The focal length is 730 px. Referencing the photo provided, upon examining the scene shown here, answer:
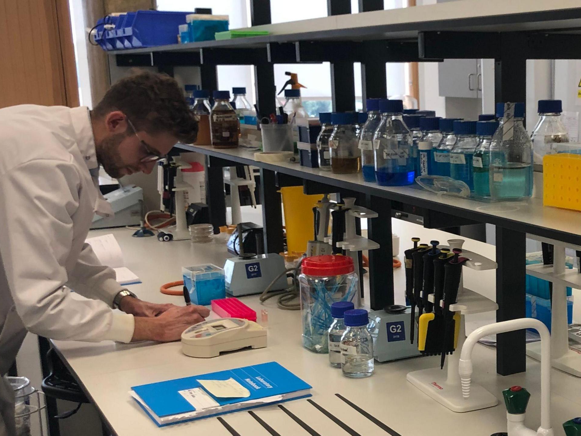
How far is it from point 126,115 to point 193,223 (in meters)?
1.76

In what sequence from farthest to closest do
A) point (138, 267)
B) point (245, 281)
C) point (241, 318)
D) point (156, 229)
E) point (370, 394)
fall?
point (156, 229)
point (138, 267)
point (245, 281)
point (241, 318)
point (370, 394)

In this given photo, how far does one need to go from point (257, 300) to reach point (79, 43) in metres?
2.96

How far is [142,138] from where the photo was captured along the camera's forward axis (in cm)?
197

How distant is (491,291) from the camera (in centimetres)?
247

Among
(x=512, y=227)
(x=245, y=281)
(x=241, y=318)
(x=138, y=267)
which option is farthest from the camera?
(x=138, y=267)

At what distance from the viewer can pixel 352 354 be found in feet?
5.72

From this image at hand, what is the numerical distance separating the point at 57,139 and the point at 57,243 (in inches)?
10.9

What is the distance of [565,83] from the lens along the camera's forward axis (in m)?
4.42

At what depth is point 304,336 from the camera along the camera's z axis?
1.99 metres

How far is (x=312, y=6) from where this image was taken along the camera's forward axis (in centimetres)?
655

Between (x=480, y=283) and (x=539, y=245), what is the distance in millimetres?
1068

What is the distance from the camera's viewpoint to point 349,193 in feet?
7.97

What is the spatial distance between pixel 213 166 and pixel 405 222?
1076 millimetres

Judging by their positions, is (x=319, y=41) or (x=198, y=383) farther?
(x=319, y=41)

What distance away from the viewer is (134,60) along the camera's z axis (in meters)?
4.20

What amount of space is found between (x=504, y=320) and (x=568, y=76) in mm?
3167

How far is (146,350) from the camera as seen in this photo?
6.62 ft

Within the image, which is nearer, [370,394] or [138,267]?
[370,394]

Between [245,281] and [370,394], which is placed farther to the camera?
[245,281]

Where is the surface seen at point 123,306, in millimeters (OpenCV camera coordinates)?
(-504, 269, 2206)

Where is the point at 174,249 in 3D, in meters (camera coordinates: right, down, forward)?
(-0.53, 0.14, 3.33)

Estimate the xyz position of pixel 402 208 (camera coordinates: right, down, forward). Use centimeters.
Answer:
(47, -4, 307)
